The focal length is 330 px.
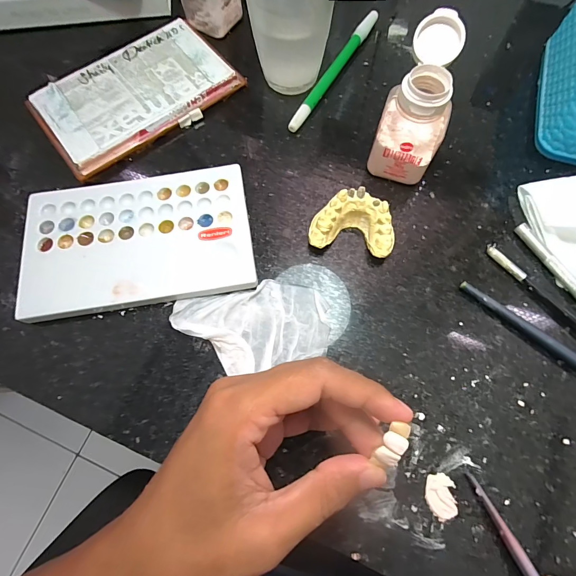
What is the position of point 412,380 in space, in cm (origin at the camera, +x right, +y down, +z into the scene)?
(7.7, 5.7, 20.5)

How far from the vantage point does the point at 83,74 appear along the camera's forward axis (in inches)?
10.58

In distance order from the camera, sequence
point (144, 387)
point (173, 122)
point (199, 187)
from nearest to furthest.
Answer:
point (144, 387), point (199, 187), point (173, 122)

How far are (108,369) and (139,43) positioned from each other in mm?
267

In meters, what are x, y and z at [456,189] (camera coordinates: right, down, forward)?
(0.125, -0.072, 0.246)

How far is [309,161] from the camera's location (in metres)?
0.26

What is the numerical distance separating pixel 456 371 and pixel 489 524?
0.08 meters

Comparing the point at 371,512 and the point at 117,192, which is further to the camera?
the point at 117,192

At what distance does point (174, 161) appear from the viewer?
10.24 inches

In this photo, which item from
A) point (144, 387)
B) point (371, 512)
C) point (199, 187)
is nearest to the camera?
point (371, 512)

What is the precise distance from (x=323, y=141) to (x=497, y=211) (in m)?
0.14

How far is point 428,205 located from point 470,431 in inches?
5.99

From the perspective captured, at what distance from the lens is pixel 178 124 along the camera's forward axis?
10.45 inches

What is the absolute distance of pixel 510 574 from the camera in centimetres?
17.2

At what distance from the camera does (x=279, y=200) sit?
0.25m

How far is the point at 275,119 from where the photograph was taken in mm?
269

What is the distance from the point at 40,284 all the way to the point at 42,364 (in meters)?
0.05

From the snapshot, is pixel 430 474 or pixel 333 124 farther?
pixel 333 124

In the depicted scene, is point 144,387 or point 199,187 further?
point 199,187

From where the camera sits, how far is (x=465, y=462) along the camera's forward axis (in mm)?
190

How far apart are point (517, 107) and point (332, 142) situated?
0.504 ft

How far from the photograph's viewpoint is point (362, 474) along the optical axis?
0.14 metres

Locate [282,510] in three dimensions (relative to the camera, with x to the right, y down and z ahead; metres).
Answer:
(-0.002, 0.092, 0.137)
